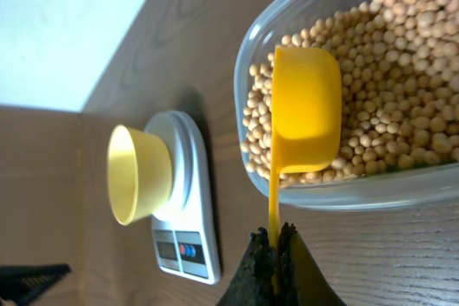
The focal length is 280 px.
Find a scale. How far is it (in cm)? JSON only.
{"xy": [186, 251], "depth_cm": 35.3}
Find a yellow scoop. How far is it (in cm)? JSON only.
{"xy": [306, 73], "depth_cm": 11.9}
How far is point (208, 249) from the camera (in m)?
0.318
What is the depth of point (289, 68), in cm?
11.8
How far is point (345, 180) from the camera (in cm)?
14.3
